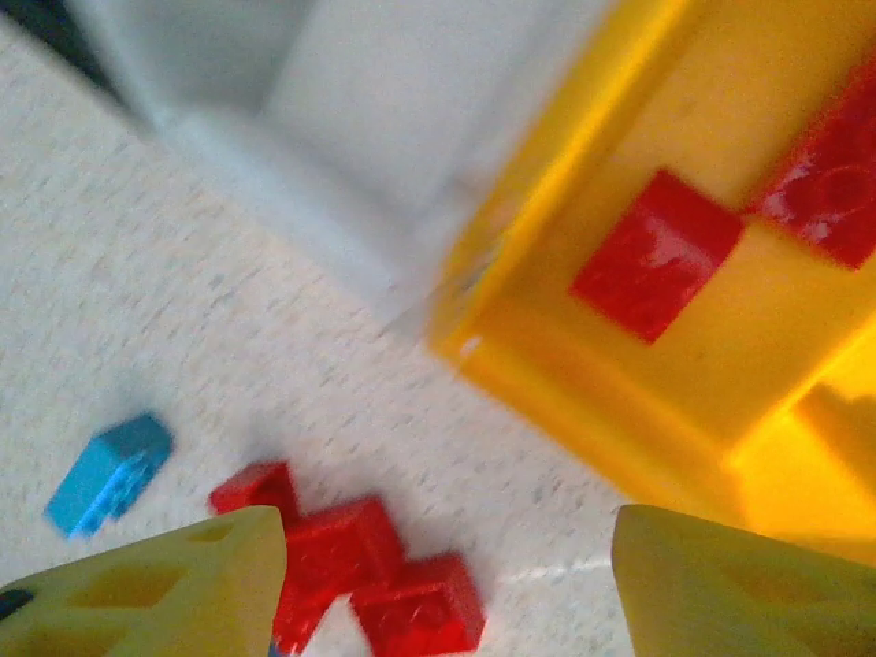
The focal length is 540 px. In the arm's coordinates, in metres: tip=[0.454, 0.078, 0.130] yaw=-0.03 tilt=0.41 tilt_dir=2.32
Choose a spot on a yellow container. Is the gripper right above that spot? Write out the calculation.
Yellow container: pixel (737, 420)
Going straight down, the gripper lands at: (519, 403)
Gap right in the image ≈ 0.068 m
Gap up in the image ≈ -0.012 m
Image right, in the arm's axes = (cos(yaw), sin(yaw)) = (cos(-0.03), sin(-0.03)) = (1.000, -0.030)
Image up, in the arm's axes = (-sin(yaw), cos(yaw)) = (0.030, 1.000)
Move = gap right × image right + gap up × image up = 0.068 × (1.000, -0.030) + (-0.012) × (0.030, 1.000) = (0.068, -0.014) m
New position = tip + move = (0.454, 0.078) + (0.068, -0.014) = (0.522, 0.064) m
Distance to move = √(0.068² + (-0.014)²) = 0.069 m
Lined up (within 0.02 m)? 0.069 ≥ 0.02, so no
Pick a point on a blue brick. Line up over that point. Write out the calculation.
Blue brick: pixel (123, 457)
Going straight down, the gripper lands at: (519, 403)
Gap right in the image ≈ -0.179 m
Gap up in the image ≈ -0.043 m
Image right, in the arm's axes = (cos(yaw), sin(yaw)) = (cos(-0.03), sin(-0.03)) = (1.000, -0.030)
Image up, in the arm's axes = (-sin(yaw), cos(yaw)) = (0.030, 1.000)
Move = gap right × image right + gap up × image up = -0.179 × (1.000, -0.030) + (-0.043) × (0.030, 1.000) = (-0.180, -0.038) m
New position = tip + move = (0.454, 0.078) + (-0.180, -0.038) = (0.274, 0.040) m
Distance to move = √((-0.180)² + (-0.038)²) = 0.184 m
Lined up to begin with (within 0.02 m)? 0.184 ≥ 0.02, so no
